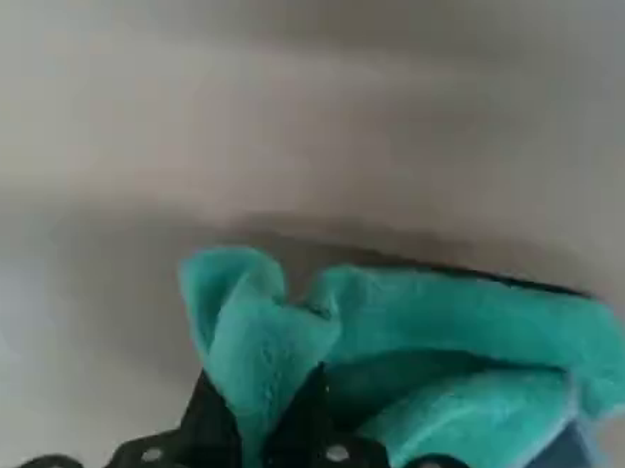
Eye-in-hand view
The surface at column 610, row 209 appears at a camera distance of 18.0 centimeters.
Between the surface at column 590, row 243 and the surface at column 375, row 50, the object deeper in the scene is the surface at column 590, row 243.
Looking through the camera, the surface at column 197, row 68 is about 16.9 centimeters away.
A string stretched from the surface at column 377, row 162 to the surface at column 375, row 50 would measure 3.6 centimeters.
From the look of it, the surface at column 377, row 162 is 18.0 centimeters from the camera.
The 3D distance between the surface at column 610, row 209 and the surface at column 590, row 243 comes to 1.4 centimeters.
Seen from the camera, the surface at column 2, row 441 lies at a depth of 29.2 centimeters.
The range from the camera to the surface at column 594, row 151 is 17.0 centimeters.
